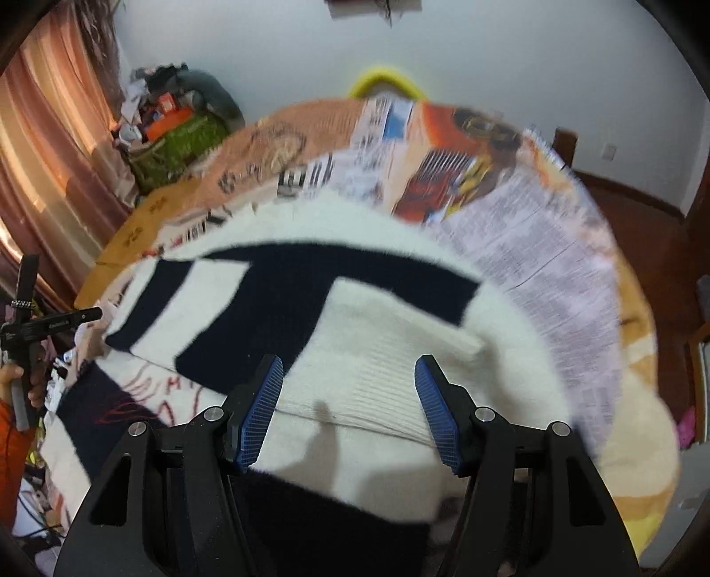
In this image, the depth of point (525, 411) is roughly 13.0 cm.
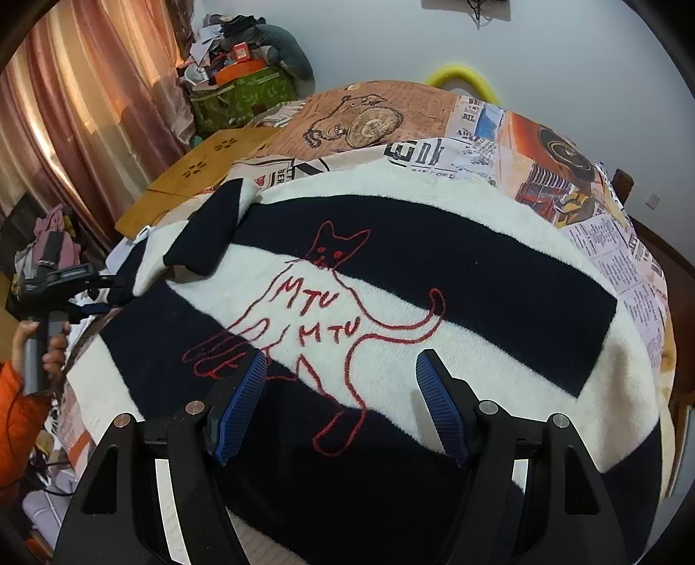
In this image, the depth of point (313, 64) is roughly 118.5 cm.
